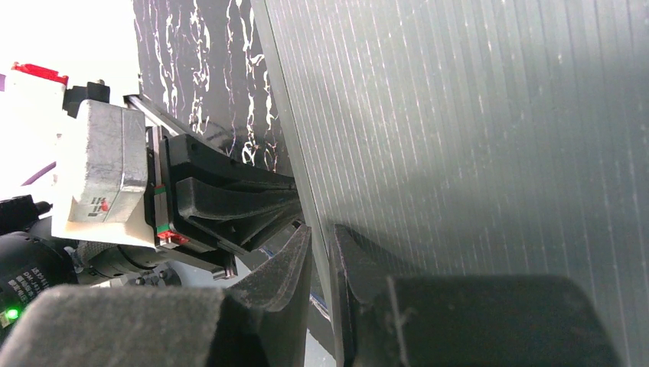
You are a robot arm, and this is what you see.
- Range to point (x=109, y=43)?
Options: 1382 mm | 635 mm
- 635 mm
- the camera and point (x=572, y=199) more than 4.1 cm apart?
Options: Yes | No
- Yes
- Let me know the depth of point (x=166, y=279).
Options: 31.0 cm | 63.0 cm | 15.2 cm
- 63.0 cm
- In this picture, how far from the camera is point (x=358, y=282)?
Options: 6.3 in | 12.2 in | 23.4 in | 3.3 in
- 3.3 in
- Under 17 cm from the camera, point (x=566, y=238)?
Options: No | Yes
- Yes
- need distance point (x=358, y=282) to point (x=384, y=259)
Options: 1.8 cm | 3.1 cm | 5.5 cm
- 5.5 cm
